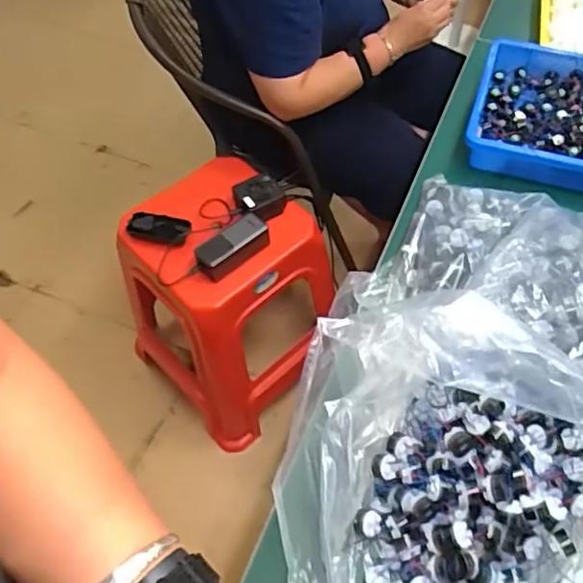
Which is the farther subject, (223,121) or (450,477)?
(223,121)

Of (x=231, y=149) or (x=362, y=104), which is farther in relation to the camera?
(x=231, y=149)

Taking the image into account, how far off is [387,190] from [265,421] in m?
0.647

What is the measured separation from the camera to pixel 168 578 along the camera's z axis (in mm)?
313

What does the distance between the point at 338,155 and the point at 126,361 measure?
70.9 cm

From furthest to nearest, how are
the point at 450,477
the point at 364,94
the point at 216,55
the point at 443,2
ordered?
the point at 216,55
the point at 364,94
the point at 443,2
the point at 450,477

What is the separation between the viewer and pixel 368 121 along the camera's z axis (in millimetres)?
1280

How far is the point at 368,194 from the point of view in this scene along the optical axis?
1.528 metres

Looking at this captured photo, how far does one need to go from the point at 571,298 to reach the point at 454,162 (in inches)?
13.73

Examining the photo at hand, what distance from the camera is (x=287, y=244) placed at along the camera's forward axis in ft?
3.686

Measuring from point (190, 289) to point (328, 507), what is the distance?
60.1cm

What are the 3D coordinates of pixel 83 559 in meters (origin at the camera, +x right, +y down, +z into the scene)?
(-0.100, 0.130, 0.316)

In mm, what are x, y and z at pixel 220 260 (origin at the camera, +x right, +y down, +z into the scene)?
(-122, -56, 1052)

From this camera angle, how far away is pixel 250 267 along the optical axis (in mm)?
1088

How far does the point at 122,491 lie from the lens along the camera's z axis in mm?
339

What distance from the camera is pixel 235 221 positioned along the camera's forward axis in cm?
111.1

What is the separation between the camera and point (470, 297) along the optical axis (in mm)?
505

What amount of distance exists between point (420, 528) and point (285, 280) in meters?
0.663

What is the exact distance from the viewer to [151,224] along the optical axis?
1.155 m

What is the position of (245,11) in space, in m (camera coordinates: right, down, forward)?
(-0.085, -0.521, 1.097)

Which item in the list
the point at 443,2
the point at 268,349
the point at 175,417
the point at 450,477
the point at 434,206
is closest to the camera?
the point at 450,477

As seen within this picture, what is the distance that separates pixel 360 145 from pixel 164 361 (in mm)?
674

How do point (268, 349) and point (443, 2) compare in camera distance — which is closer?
point (443, 2)
